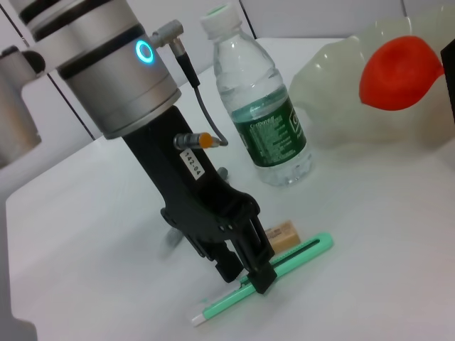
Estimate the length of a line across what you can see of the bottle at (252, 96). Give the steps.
True span ~ 5.8 cm
Endpoints: (226, 109), (282, 82)
Span in pixels = sqrt((282 - 226)**2 + (109 - 82)**2) = 62 px
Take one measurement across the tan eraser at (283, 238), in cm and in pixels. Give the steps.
True span ~ 2.2 cm
Endpoints: (277, 226), (289, 248)
Span in pixels = sqrt((289 - 277)**2 + (248 - 226)**2) = 25 px
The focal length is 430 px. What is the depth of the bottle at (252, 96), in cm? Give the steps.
Depth = focal length * true span / span in pixels = 430 * 5.8 / 62 = 40.2 cm
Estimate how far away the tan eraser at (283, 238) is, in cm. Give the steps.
Depth = focal length * true span / span in pixels = 430 * 2.2 / 25 = 37.8 cm
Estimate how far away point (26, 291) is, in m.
0.488
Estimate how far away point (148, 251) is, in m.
0.447
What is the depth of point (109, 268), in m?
0.452
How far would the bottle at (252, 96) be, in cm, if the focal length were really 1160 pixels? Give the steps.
Depth = focal length * true span / span in pixels = 1160 * 5.8 / 62 = 108.5 cm
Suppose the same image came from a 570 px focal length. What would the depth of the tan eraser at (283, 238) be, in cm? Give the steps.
Depth = focal length * true span / span in pixels = 570 * 2.2 / 25 = 50.2 cm
